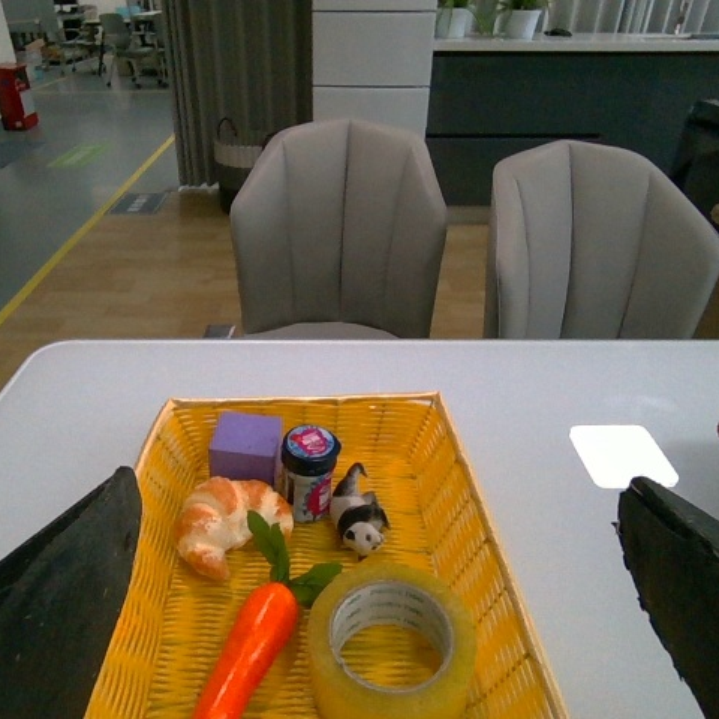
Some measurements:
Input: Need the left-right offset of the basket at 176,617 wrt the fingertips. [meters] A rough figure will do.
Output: Left by 0.12 meters.
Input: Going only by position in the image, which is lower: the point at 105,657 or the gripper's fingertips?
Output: The point at 105,657.
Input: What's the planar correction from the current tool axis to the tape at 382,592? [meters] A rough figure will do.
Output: Right by 0.04 meters, then down by 0.29 meters.
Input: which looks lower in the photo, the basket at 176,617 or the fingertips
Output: The basket at 176,617.
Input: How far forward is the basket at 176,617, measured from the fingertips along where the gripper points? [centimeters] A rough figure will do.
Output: ~22 centimeters.
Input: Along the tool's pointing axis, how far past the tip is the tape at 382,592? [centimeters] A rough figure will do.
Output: ~21 centimeters.
